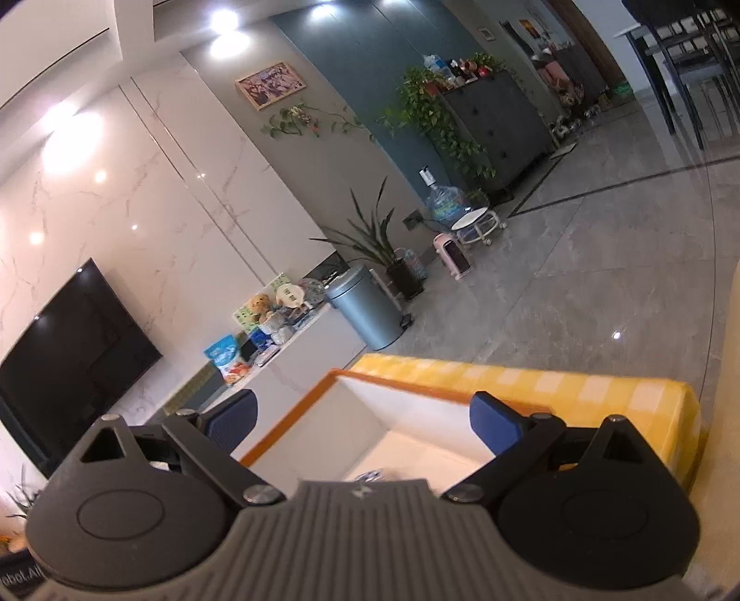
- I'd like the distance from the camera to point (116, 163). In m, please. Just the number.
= 1.500
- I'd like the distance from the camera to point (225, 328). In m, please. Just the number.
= 1.785
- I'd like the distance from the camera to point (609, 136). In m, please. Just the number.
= 2.027
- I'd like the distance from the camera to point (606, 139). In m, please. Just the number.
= 2.020
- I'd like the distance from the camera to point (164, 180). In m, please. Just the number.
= 1.639
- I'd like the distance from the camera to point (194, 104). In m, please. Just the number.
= 1.689
